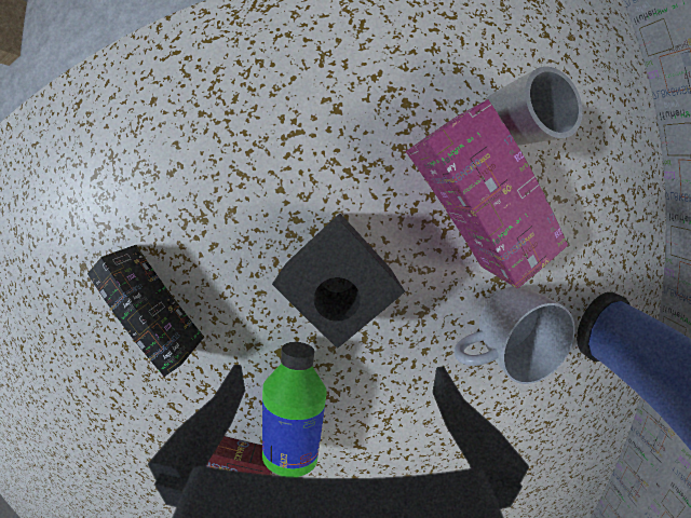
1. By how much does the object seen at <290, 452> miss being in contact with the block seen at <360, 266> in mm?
31 mm
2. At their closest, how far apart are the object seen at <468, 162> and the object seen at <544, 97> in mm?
18 mm
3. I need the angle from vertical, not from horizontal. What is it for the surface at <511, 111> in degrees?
0°
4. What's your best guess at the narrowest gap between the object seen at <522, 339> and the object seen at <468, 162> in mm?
30 mm
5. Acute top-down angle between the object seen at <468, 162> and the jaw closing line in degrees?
52°
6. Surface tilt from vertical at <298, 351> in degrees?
0°
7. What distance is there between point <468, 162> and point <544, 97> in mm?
118 mm
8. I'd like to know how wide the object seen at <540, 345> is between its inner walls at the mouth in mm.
78 mm
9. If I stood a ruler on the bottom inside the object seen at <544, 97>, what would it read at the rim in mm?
82 mm
